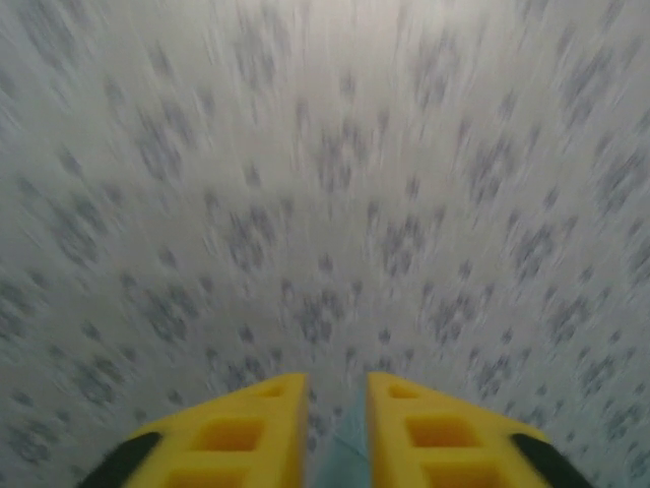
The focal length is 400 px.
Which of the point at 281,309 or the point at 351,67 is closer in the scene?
the point at 351,67

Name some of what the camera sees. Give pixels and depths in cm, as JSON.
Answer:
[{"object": "t-shirt", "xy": [345, 447], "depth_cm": 38.7}]

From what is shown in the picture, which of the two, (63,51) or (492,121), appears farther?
(492,121)

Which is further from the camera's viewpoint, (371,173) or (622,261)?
(622,261)

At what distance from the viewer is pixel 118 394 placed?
326 mm

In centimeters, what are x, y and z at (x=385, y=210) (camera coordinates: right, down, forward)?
(4.1, -2.5, 29.7)

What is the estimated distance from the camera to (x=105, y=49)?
0.232 meters

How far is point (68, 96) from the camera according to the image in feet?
0.782

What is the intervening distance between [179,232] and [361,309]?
153mm

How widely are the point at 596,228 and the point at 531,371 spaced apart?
0.486 feet

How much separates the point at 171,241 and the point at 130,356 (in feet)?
0.348

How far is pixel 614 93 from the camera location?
0.287 meters

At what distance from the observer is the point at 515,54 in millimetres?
267

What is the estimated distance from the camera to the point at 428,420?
7.1cm

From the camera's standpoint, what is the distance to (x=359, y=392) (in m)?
0.361

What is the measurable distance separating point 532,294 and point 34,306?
0.397 metres

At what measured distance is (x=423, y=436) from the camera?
0.072 m

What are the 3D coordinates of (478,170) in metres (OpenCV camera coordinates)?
(0.111, -0.055, 0.295)
